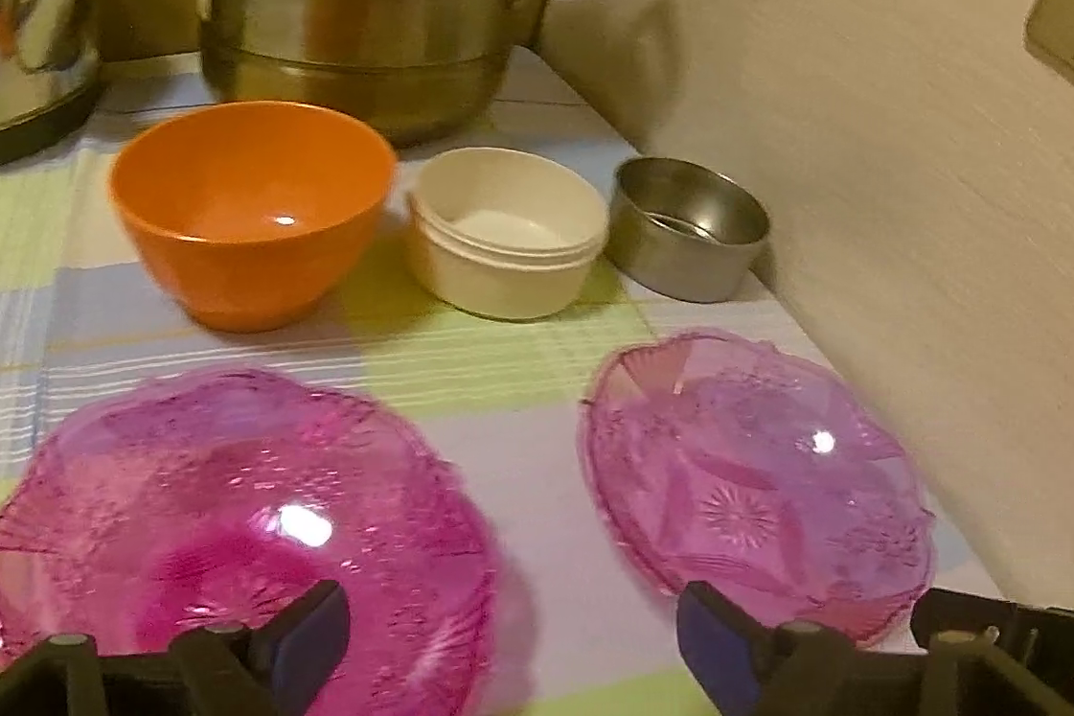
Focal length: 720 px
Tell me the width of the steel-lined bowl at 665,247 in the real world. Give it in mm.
100 millimeters
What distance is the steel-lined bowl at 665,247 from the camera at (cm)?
42.9 centimeters
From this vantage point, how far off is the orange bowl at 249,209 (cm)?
39.2 centimeters
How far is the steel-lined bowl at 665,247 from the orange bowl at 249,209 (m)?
0.254 meters
